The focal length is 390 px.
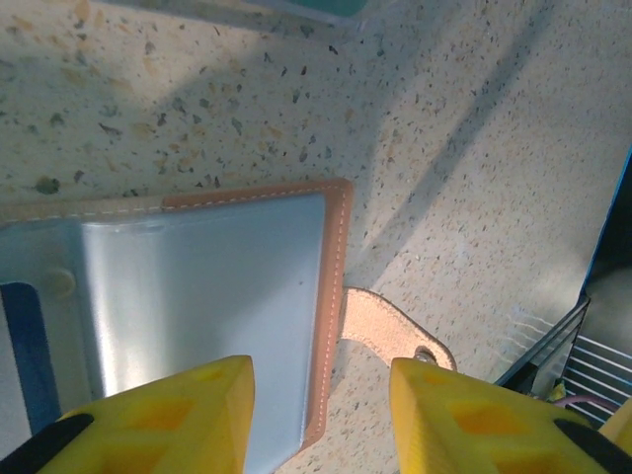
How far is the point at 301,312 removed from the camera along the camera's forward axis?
11.4cm

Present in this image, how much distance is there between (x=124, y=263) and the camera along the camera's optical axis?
0.244 feet

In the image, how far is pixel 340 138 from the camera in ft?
0.391

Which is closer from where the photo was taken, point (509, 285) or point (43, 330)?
point (43, 330)

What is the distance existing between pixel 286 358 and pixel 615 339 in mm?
584

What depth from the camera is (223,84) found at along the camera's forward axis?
0.291 feet

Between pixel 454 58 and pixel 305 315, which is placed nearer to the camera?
pixel 305 315

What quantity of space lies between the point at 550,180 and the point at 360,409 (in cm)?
20.9

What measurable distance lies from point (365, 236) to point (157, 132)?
0.274ft

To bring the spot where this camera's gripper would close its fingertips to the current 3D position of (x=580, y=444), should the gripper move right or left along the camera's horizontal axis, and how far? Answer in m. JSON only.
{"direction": "right", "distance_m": 0.038}

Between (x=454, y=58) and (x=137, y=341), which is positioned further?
(x=454, y=58)

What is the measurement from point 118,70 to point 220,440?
2.82 inches

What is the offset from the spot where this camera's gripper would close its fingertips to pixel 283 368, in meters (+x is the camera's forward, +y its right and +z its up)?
(0.023, -0.011, -0.006)

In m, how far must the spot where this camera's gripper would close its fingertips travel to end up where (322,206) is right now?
0.045

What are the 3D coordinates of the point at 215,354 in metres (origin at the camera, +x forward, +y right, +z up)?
(0.096, -0.025, -0.029)

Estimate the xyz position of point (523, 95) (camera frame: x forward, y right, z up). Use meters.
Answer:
(0.200, 0.109, 0.074)

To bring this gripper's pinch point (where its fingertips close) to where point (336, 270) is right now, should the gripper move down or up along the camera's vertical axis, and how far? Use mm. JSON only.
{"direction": "up", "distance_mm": 23}

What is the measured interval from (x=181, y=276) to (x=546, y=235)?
12.10 inches

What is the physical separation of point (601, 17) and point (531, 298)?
0.214 m

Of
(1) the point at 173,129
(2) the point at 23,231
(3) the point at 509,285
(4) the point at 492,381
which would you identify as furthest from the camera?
(4) the point at 492,381

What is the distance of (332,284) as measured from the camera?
0.125 metres

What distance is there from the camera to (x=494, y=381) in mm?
331

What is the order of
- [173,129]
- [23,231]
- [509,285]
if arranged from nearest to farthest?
[23,231] < [173,129] < [509,285]

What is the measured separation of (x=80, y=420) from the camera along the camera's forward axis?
2.49 inches

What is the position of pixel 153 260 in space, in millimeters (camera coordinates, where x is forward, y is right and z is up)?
(78, -33, -5)

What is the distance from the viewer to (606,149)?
357 mm

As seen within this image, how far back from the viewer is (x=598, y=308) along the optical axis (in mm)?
515
